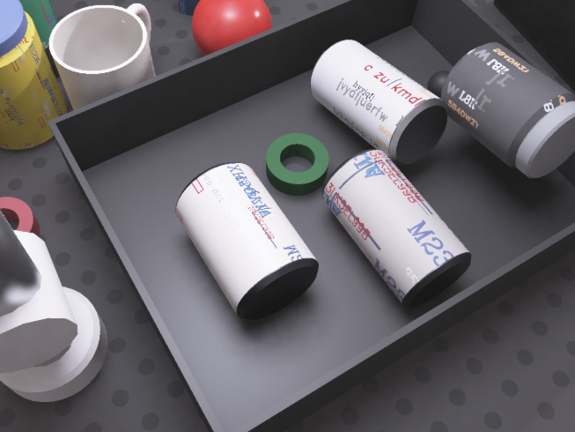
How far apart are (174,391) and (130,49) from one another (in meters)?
0.33

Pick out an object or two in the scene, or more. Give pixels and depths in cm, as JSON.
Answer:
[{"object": "can", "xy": [246, 240], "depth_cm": 45.2}]

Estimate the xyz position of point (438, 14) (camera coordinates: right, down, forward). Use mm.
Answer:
(154, -206, 636)

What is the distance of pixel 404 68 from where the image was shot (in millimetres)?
648

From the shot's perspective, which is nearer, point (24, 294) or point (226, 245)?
point (24, 294)

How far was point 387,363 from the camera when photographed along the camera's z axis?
47.2cm

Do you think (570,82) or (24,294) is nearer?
(24,294)

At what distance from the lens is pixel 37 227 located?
1.736 ft

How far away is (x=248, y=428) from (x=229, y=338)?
0.11 m

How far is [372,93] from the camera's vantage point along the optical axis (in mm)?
529

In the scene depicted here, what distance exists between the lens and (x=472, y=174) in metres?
0.58

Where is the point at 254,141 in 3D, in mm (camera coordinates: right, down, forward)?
(-32, -72, 591)

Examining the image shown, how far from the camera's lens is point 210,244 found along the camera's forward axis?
46.6 cm

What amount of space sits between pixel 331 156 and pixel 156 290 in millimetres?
207

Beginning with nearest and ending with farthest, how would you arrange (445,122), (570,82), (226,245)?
(226,245), (445,122), (570,82)

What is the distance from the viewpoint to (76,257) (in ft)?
1.72

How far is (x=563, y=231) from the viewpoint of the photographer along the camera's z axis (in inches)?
18.43

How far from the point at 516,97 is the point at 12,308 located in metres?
0.39
